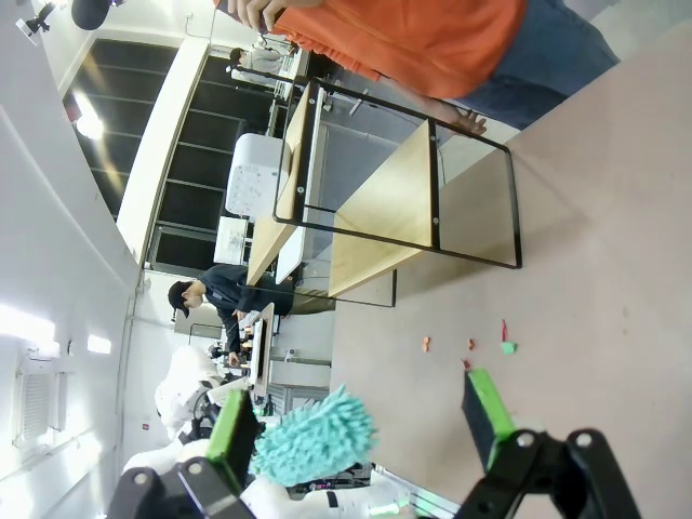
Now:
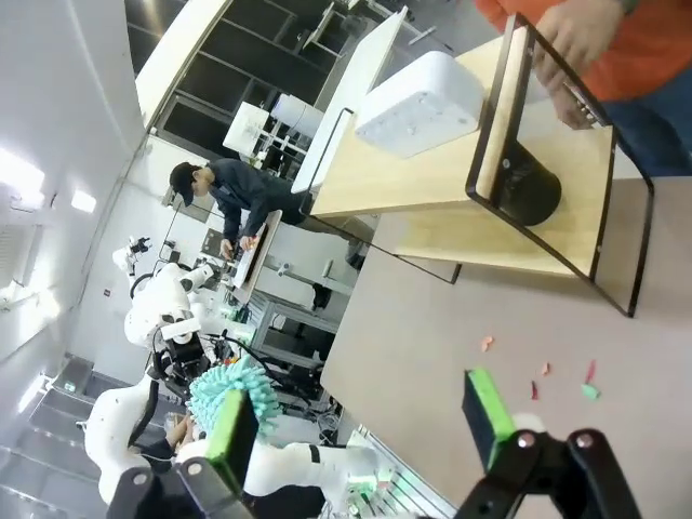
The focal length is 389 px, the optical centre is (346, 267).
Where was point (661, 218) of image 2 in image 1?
[520, 173]
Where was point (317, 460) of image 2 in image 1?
[335, 504]
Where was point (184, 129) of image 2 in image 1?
[175, 256]
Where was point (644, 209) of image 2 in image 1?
[506, 172]
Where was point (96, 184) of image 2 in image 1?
[107, 326]
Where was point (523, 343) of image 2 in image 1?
[451, 331]
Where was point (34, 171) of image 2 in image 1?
[44, 323]
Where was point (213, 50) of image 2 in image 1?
[180, 175]
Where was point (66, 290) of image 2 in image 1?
[104, 430]
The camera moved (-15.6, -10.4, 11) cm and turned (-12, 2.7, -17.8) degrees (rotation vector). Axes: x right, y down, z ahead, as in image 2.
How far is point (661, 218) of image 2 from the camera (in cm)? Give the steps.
Match in image 1: (520, 173)
Lens distortion: too large to triangulate
Estimated depth ~ 42.5 cm
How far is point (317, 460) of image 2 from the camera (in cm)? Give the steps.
Match in image 1: (335, 504)
Lens distortion: too large to triangulate
Estimated depth ~ 87.7 cm
